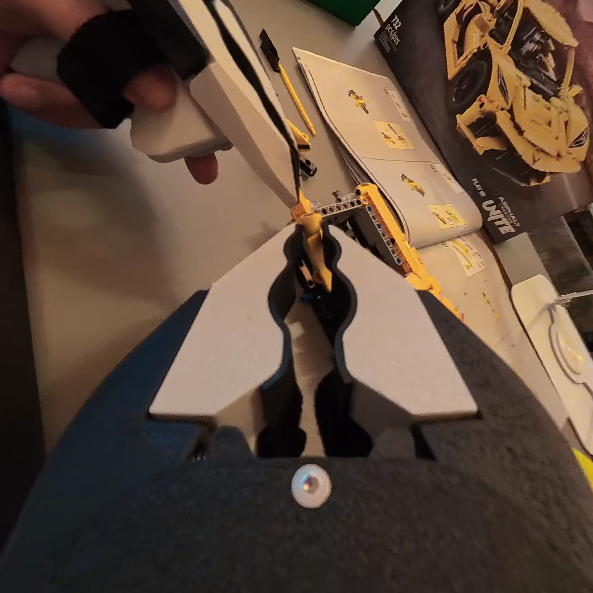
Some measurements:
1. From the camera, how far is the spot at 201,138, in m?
0.13m
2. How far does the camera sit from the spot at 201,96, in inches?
5in
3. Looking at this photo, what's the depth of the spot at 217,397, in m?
0.07m
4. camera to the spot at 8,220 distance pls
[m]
0.16m
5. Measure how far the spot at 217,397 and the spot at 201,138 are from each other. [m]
0.11m
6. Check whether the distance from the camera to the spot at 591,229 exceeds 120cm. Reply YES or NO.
YES
